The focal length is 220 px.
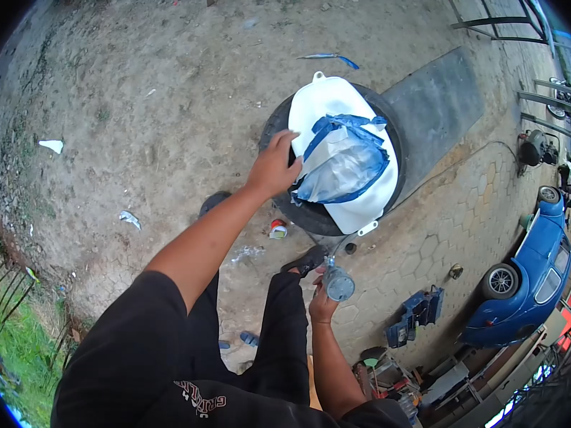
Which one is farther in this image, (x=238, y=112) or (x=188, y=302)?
(x=238, y=112)

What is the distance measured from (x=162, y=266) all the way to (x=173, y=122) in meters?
0.781

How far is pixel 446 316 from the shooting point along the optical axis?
191.7cm

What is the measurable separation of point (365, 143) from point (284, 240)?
28.47 inches

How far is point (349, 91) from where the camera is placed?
57.6 centimetres

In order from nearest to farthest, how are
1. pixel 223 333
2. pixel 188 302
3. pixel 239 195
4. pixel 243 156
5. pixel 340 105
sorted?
pixel 188 302, pixel 239 195, pixel 340 105, pixel 243 156, pixel 223 333

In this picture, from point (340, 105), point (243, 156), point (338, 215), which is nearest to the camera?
point (340, 105)

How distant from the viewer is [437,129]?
105.4 cm

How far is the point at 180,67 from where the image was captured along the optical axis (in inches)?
27.42

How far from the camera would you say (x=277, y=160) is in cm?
45.3

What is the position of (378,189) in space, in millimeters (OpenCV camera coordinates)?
(281, -76, 619)

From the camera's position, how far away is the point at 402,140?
759mm

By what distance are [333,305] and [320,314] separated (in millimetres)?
43

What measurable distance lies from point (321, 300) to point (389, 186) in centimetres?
41.1

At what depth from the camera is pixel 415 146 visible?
1.078 m

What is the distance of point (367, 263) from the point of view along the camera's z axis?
4.335ft

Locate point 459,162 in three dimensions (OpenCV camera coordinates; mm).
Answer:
(1257, -394, 1185)

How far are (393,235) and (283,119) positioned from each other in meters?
1.047

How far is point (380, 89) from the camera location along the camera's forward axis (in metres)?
0.901

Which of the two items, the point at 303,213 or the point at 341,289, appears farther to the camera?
the point at 303,213

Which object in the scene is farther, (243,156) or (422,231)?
(422,231)

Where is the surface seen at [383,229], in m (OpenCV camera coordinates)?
(0.616, 0.091, 1.278)

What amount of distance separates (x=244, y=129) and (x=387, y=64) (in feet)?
2.706
